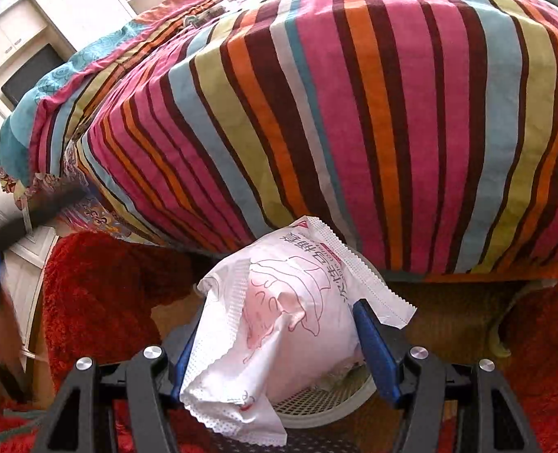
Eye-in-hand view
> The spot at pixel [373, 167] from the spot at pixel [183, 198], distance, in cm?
Approx. 25.5 centimetres
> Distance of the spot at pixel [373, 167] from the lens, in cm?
Approx. 20.7 centimetres
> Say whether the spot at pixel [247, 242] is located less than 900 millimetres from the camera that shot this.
Yes
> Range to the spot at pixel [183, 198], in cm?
Approx. 33.7 centimetres
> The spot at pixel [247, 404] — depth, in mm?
Approx. 62 millimetres
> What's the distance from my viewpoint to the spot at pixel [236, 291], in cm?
Approx. 9.1 centimetres
